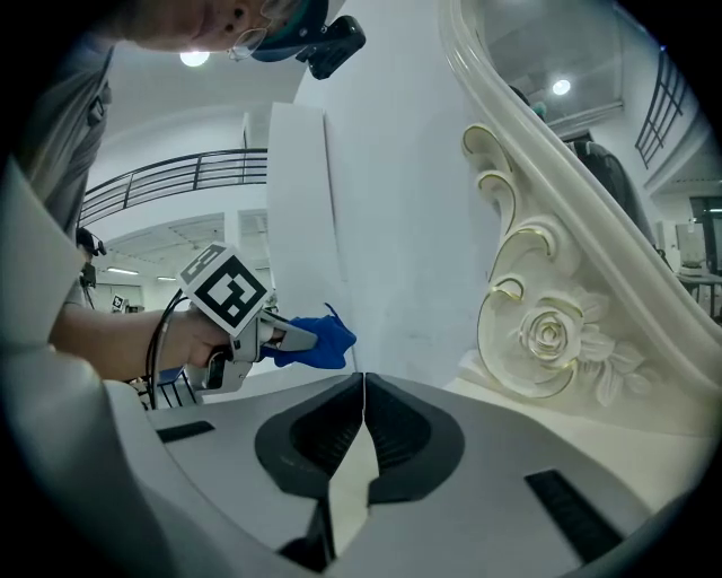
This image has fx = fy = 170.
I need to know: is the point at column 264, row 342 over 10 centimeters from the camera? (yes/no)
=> Yes.
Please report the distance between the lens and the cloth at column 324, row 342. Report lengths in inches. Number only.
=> 10.4
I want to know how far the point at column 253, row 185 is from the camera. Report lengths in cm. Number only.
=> 236.8
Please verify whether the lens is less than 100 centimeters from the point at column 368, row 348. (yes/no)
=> Yes.
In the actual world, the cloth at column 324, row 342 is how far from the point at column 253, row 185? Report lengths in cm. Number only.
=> 338.6
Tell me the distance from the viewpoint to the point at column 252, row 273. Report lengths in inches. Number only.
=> 6.1
